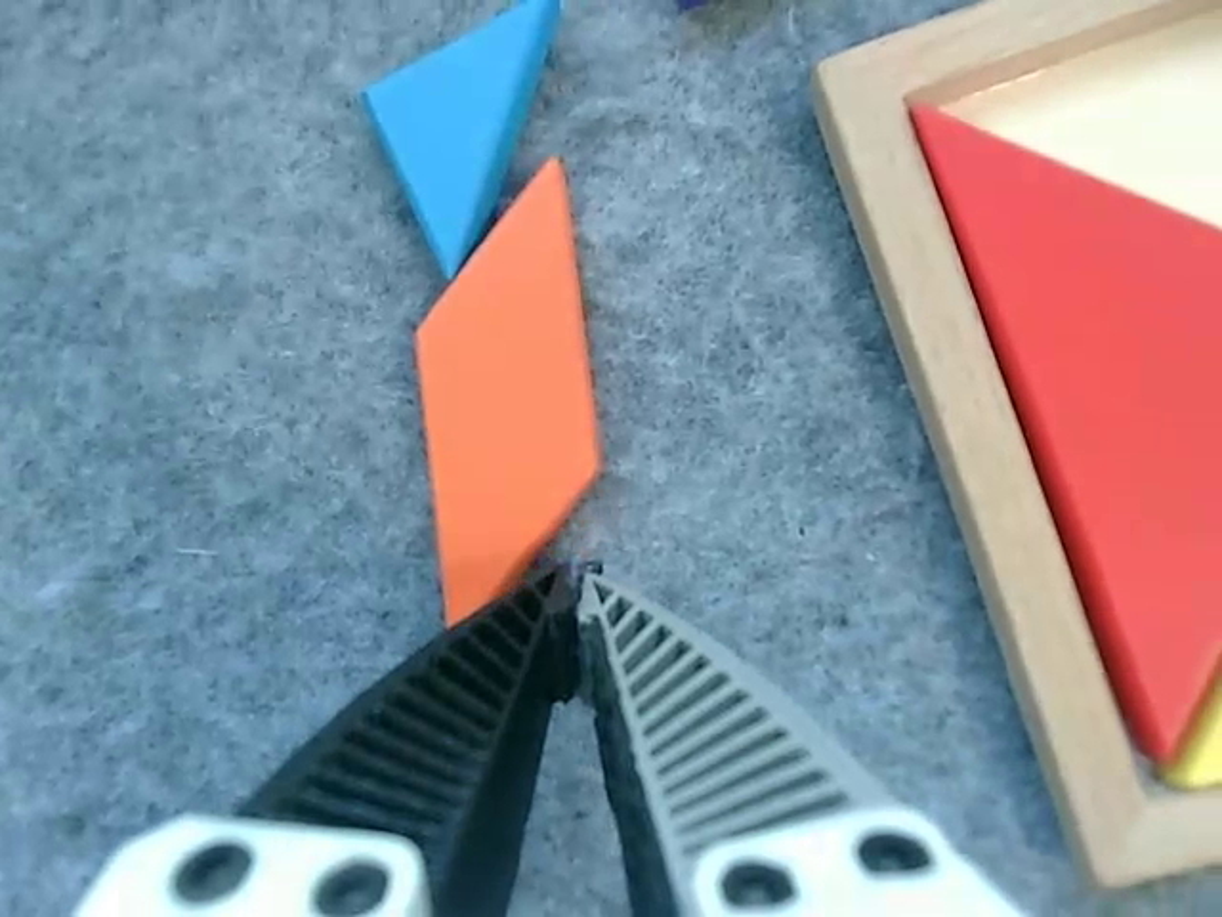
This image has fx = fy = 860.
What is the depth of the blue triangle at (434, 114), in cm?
13.0
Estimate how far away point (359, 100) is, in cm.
14.0
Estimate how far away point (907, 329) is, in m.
0.122
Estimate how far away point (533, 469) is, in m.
0.125
